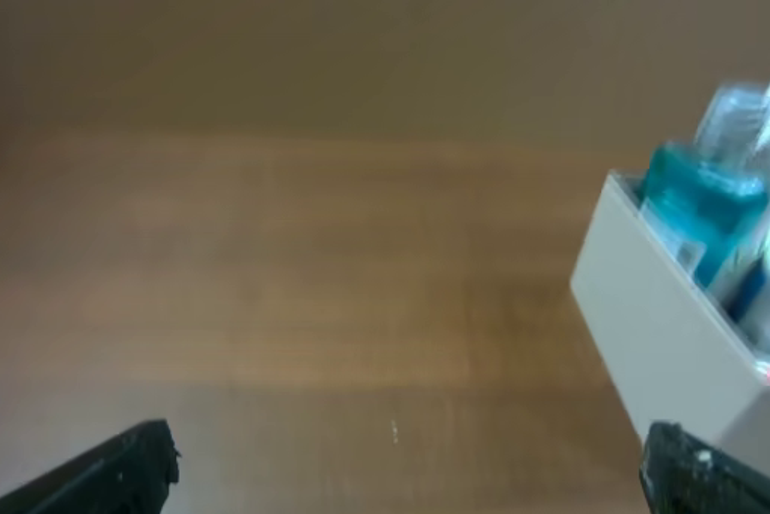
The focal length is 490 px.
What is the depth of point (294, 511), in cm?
24.9
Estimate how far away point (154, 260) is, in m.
0.40
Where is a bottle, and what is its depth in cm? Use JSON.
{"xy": [701, 189], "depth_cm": 28.8}
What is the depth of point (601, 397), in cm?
31.7
